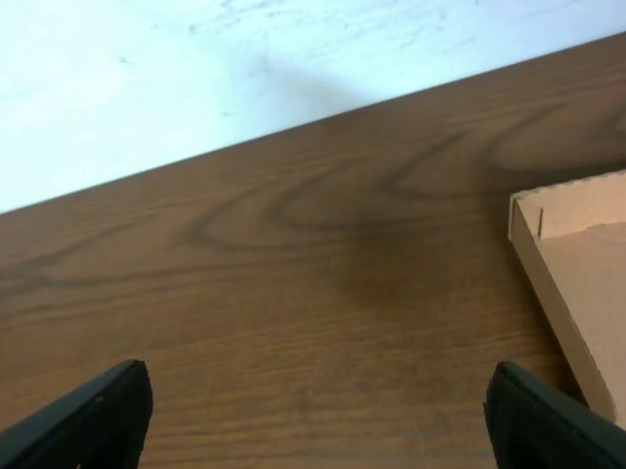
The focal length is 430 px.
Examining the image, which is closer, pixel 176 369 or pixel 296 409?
pixel 296 409

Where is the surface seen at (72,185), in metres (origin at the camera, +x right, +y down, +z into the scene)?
(-0.280, -0.057, 0.492)

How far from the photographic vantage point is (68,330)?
1.369 feet

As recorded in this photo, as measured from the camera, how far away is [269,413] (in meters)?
0.337

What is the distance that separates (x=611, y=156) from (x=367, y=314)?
0.252m

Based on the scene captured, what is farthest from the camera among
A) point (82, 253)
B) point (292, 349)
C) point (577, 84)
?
point (82, 253)

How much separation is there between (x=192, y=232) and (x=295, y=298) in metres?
0.136

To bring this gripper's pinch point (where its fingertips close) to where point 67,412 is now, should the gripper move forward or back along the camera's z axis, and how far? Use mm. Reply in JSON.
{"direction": "back", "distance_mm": 27}

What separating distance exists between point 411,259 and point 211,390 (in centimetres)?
20.2

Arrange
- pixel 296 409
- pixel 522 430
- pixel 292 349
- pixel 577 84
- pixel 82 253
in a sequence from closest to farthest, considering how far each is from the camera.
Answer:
pixel 522 430 → pixel 296 409 → pixel 292 349 → pixel 577 84 → pixel 82 253

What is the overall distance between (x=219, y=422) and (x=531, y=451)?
0.311 meters

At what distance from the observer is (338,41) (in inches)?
14.88

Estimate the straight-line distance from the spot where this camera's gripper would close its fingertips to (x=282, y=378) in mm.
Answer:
267

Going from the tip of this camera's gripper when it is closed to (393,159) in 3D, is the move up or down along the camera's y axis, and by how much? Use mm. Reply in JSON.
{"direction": "up", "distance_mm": 107}

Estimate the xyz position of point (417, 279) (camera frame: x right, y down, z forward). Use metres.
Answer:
(0.088, 0.038, 0.356)

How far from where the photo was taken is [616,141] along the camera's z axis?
0.367m

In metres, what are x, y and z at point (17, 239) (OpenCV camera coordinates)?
(-0.344, 0.005, 0.490)

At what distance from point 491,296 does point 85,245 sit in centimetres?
41.1

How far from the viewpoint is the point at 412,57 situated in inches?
16.04

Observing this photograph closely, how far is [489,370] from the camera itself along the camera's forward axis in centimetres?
31.3

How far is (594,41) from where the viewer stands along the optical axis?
0.419 metres

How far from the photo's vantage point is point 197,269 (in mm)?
413

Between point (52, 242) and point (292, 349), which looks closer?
point (292, 349)

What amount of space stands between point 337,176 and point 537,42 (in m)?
0.237

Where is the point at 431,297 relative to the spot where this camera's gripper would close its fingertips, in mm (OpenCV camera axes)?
(97, 18, 252)

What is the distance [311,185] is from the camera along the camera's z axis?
0.423 metres
